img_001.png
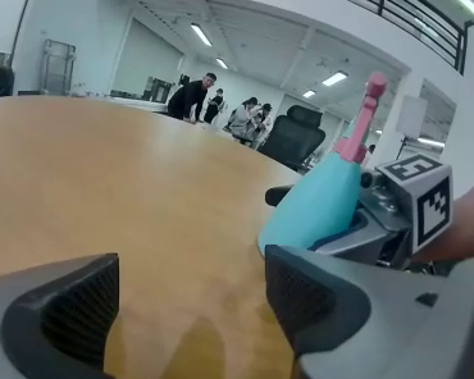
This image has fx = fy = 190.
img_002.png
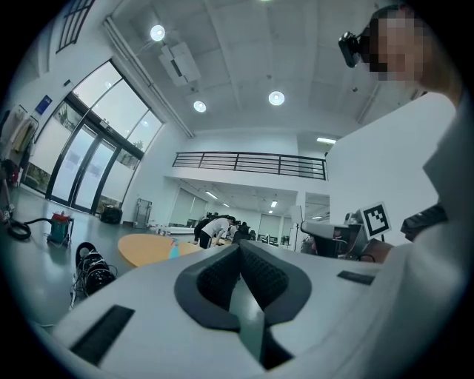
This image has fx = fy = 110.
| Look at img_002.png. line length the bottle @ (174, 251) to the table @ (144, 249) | 0.3 m |
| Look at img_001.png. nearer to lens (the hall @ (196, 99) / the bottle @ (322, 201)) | the bottle |
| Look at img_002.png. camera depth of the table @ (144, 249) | 0.7 m |
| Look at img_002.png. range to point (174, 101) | 3.6 m |
